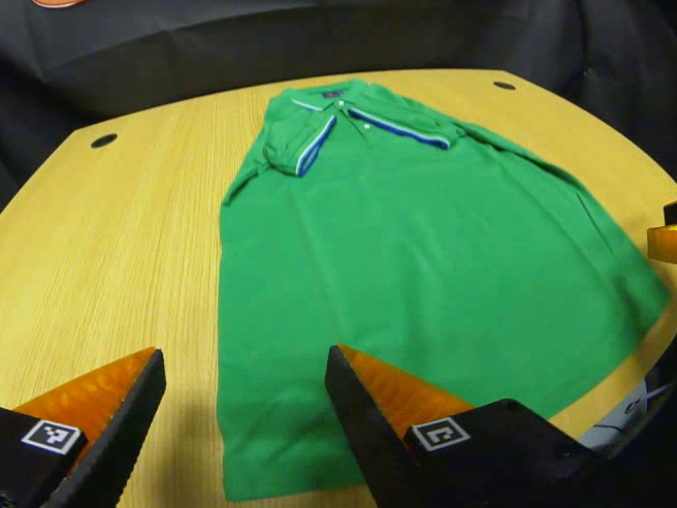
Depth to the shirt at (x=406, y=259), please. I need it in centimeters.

Roughly 24 cm from the viewpoint.

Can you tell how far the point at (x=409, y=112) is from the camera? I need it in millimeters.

Its depth is about 410 mm.

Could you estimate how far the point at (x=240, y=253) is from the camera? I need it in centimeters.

It's roughly 25 cm from the lens.

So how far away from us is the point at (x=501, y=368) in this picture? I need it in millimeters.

Around 178 mm.

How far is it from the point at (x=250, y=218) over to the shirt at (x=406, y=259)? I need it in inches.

Best guess: 5 in.

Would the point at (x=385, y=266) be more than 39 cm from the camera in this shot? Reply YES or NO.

NO

